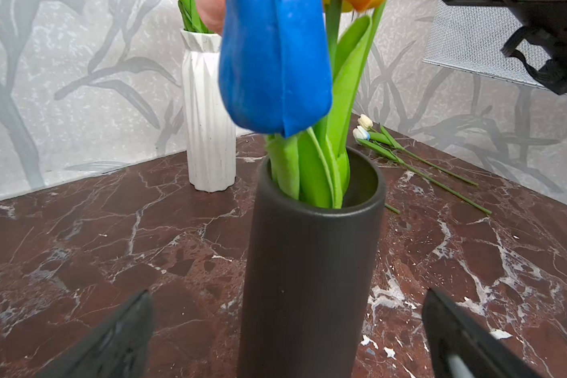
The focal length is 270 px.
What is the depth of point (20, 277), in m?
0.31
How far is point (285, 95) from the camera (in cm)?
6.7
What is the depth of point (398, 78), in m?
0.80
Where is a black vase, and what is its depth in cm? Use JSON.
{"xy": [311, 247], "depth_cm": 12.4}
